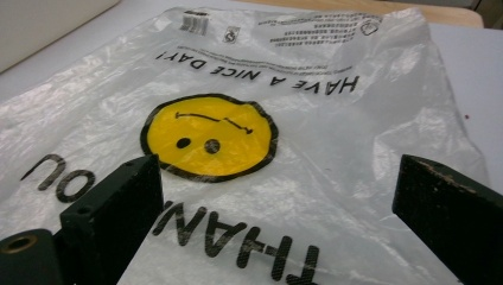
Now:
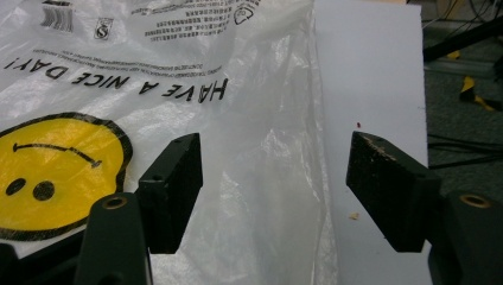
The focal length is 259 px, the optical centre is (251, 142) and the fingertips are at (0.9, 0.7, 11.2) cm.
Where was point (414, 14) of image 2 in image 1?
[500, 36]
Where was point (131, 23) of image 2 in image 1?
[256, 31]
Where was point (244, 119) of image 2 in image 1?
[378, 107]
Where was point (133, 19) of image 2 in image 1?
[260, 28]
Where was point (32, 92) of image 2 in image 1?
[181, 76]
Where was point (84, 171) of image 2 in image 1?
[239, 136]
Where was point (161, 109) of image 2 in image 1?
[293, 97]
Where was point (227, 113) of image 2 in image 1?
[358, 102]
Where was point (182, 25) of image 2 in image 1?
[308, 35]
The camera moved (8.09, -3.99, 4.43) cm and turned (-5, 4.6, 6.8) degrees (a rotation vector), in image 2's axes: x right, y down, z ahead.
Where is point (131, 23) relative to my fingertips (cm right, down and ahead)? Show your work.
Same point in image 1: (256, 31)
Lens distortion: small
With the camera's turn undone = (256, 31) rotated by (5, -4.6, -6.8) degrees = (220, 4)
Parallax in x = 220 - 131 = 89 px
Pixels from centre = 220 - 251 = -31 px
Depth = (focal length · move right - pixels from centre · move ahead) / parallax = (259 · 8.09 - (-31) · 4.43) / 89 = (2095.31 - (-137.33)) / 89 = 2232.64 / 89 = 25.1 cm
Right of the camera ≈ -11.8 cm
Down from the camera ≈ -11.7 cm
Offset = (right, down, depth) - fingertips = (-11.8, -11.7, 25.1) - (0.9, 0.7, 11.2) = (-12.7, -12.4, 13.9) cm
Would the fingertips close on that exact spot? no
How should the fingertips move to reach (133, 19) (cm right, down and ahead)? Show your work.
Same point in image 1: (260, 28)
Lens distortion: small
With the camera's turn undone = (260, 28) rotated by (5, -4.6, -6.8) degrees = (224, 1)
Parallax in x = 224 - 133 = 91 px
Pixels from centre = 224 - 251 = -27 px
Depth = (focal length · move right - pixels from centre · move ahead) / parallax = (259 · 8.09 - (-27) · 4.43) / 91 = (2095.31 - (-119.61)) / 91 = 2214.92 / 91 = 24.3 cm
Right of the camera = (x - centre x) · depth / focal length = (133 - 251) · 24.3 / 259 = -11.1 cm
Down from the camera = (y - centre y) · depth / focal length = (19 - 142) · 24.3 / 259 = -11.5 cm
Offset = (right, down, depth) - fingertips = (-11.1, -11.5, 24.3) - (0.9, 0.7, 11.2) = (-12.0, -12.2, 13.1) cm
Would the fingertips close on that exact spot? no
